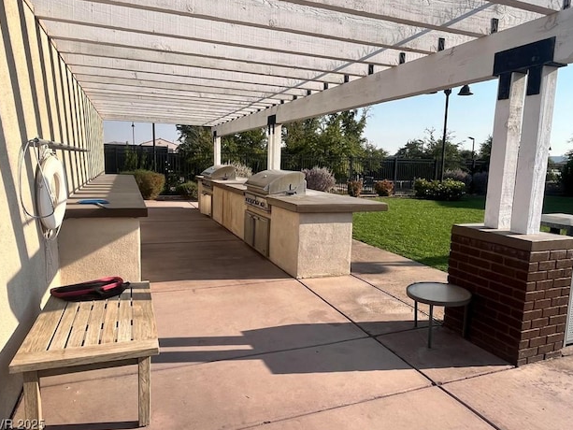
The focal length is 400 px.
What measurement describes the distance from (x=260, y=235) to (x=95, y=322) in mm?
4368

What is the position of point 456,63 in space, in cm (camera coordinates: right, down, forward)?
(184, -164, 433)

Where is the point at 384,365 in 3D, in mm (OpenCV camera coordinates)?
(758, 1166, 3102)

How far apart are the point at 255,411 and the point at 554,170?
2800cm

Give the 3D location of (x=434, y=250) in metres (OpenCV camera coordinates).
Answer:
(2.70, 0.64, 7.34)

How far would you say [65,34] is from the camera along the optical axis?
14.4 feet

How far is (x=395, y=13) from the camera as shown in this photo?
3604mm

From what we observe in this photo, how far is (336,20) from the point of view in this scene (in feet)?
13.8

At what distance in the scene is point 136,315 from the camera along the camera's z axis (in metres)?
2.57

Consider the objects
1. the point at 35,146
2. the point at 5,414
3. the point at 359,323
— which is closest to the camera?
the point at 5,414

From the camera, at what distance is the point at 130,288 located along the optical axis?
310cm

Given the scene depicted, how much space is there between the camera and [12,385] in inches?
95.3

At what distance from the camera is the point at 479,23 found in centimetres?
382

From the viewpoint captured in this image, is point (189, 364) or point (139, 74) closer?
point (189, 364)

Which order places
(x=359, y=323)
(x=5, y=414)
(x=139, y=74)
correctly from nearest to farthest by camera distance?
(x=5, y=414), (x=359, y=323), (x=139, y=74)

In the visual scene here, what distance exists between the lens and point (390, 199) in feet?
54.5

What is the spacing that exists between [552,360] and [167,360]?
3.12m

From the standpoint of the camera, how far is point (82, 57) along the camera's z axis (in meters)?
5.57

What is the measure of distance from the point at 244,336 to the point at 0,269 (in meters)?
1.97

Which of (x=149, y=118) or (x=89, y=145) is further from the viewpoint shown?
(x=149, y=118)

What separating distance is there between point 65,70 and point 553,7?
5.67 m

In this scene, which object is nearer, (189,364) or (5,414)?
(5,414)

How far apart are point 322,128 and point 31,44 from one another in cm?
2287
